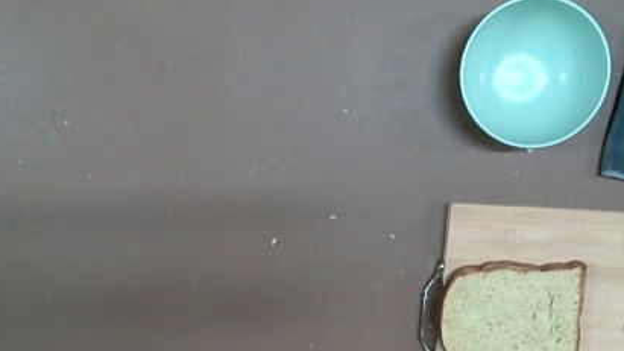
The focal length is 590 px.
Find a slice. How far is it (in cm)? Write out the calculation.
Location: (510, 313)
Endpoints: (442, 310), (579, 317)
Size in pixels = √((579 - 442)² + (317 - 310)²) = 137 px
True size ≈ 14.1 cm
Depth = focal length × true size / size in pixels = 590 × 14.1 / 137 = 60.7 cm
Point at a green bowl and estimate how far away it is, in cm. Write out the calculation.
Location: (533, 75)
Endpoints: (460, 72), (609, 72)
Size in pixels = 609 - 460 = 149 px
True size ≈ 13.1 cm
Depth = focal length × true size / size in pixels = 590 × 13.1 / 149 = 51.9 cm
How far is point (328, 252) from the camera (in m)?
0.61
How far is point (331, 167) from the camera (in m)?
0.60
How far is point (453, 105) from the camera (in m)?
0.58
